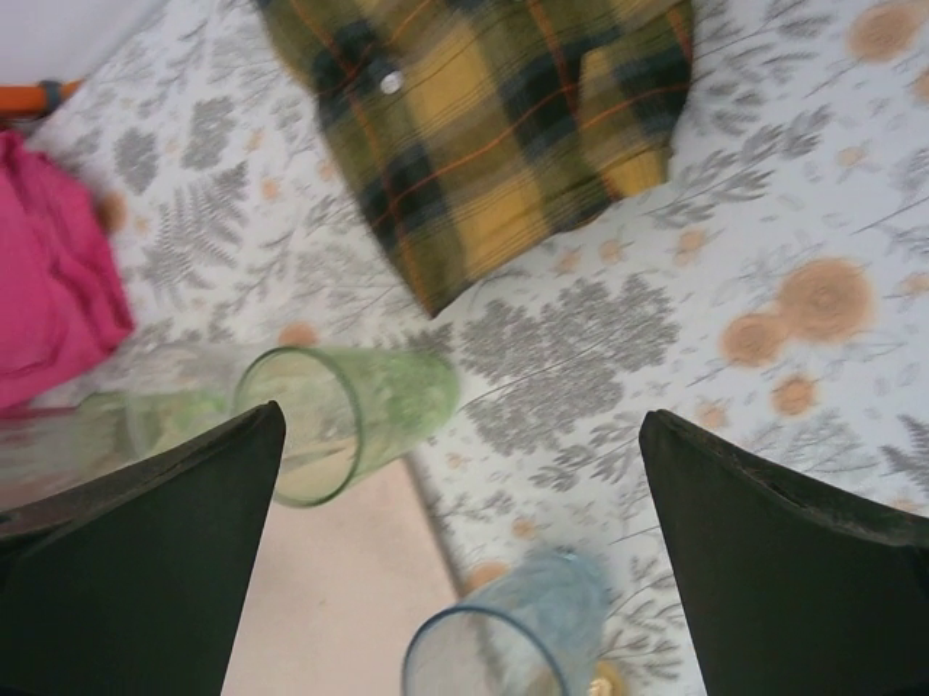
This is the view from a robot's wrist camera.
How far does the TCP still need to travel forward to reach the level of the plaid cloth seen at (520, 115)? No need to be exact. 9 in
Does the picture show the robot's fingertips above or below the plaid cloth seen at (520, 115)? below
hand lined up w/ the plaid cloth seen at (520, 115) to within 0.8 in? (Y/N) N
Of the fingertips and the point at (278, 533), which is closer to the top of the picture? the fingertips
